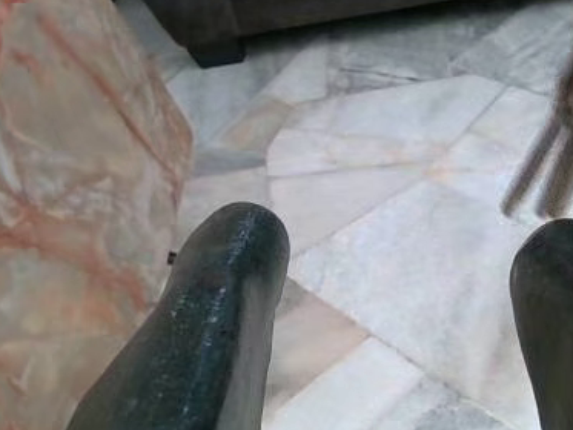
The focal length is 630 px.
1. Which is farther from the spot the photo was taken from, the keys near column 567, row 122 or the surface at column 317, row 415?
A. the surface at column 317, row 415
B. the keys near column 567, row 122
A.
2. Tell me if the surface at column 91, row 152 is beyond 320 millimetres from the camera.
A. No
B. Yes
B.
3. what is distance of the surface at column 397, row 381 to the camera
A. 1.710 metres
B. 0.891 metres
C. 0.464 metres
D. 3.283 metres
B.
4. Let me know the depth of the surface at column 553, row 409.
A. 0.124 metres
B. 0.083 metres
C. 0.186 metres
B.
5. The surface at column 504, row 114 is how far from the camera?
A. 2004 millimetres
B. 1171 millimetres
B.
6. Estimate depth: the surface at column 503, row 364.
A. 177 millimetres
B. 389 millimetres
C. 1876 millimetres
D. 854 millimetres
D.
